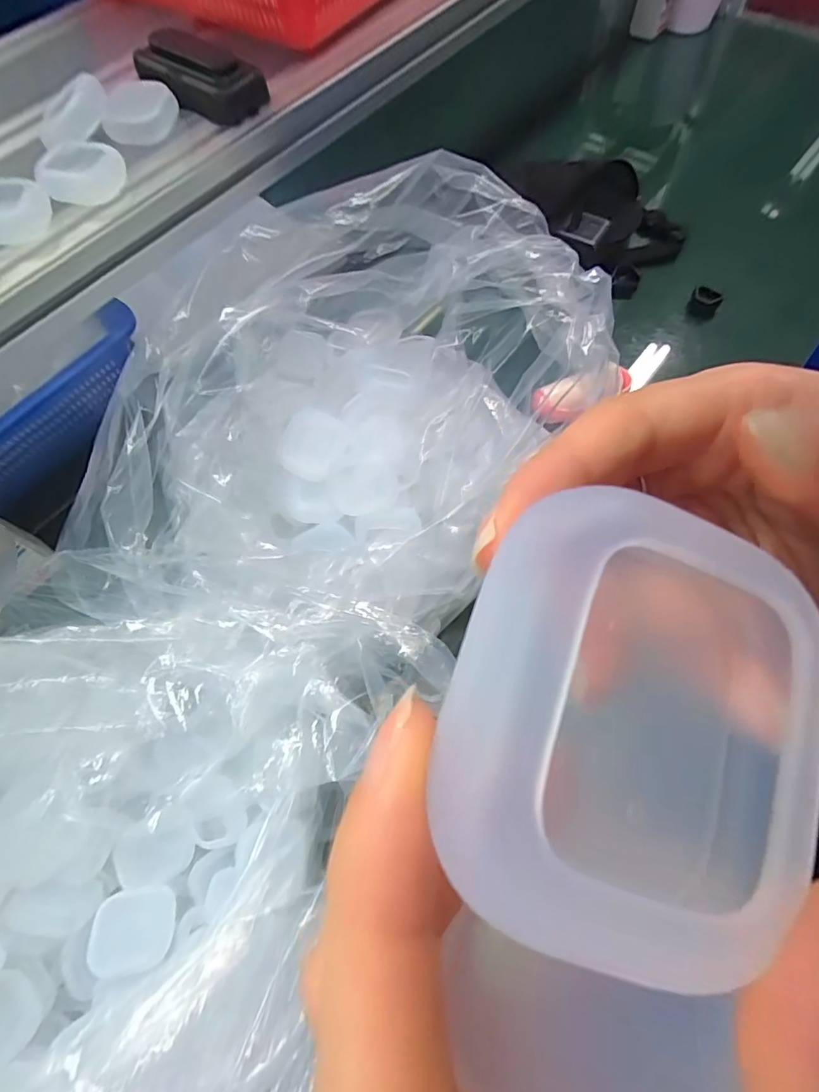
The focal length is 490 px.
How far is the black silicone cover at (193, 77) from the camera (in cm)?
37.1
